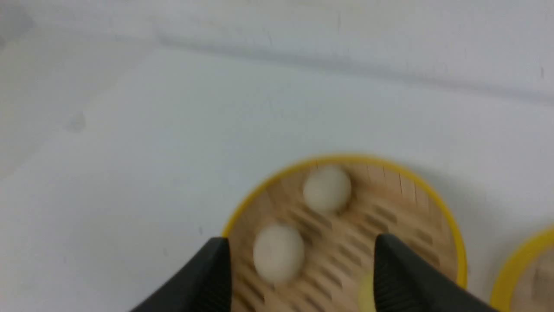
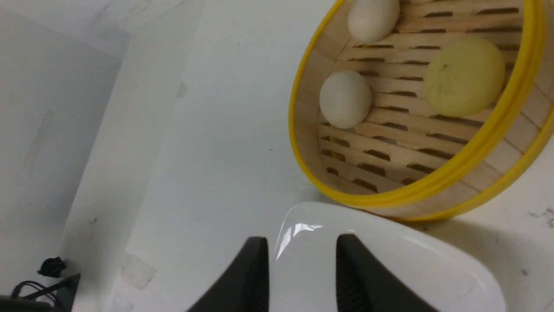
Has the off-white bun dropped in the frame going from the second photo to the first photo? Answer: Yes.
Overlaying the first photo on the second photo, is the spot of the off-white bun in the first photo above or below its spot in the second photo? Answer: Below.
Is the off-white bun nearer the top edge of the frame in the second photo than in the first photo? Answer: Yes.
